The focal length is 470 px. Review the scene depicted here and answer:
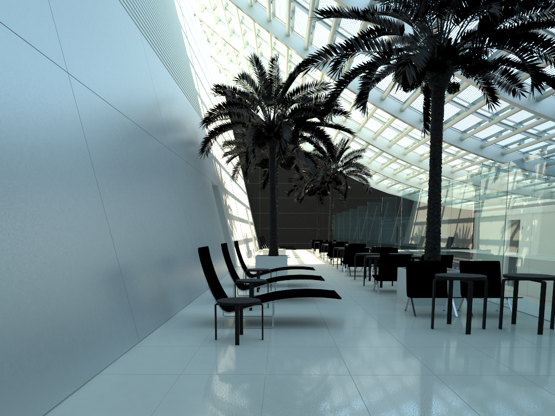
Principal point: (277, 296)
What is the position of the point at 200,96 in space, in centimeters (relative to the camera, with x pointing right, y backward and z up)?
(-317, -1938, 817)

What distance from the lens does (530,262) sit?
7.89 meters

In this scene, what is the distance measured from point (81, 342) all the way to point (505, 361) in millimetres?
4307

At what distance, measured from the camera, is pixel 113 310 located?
530cm

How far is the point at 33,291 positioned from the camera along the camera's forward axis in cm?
376

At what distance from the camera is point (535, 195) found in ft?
25.4

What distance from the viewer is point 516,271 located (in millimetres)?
8366

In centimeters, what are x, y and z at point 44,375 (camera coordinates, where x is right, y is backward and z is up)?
(-180, -366, -62)

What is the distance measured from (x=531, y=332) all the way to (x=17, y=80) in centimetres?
675

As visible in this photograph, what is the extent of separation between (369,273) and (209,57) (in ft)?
74.8

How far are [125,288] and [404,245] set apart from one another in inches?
413

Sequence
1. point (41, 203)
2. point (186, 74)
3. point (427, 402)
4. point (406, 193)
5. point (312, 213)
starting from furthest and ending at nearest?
1. point (312, 213)
2. point (186, 74)
3. point (406, 193)
4. point (41, 203)
5. point (427, 402)

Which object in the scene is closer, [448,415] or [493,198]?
[448,415]

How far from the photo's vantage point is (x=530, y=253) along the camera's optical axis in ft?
25.9

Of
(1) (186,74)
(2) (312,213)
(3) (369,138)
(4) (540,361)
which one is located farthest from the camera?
(2) (312,213)

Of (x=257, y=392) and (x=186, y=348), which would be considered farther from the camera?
(x=186, y=348)

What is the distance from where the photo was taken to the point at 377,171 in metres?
32.3

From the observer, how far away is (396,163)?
2941cm

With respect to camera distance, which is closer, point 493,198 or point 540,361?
point 540,361

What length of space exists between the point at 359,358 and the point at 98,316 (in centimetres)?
279

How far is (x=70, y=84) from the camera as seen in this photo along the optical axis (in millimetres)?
5511

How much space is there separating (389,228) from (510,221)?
8730 mm

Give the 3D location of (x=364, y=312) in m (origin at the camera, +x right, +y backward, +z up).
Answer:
(1.49, -8.12, -0.29)
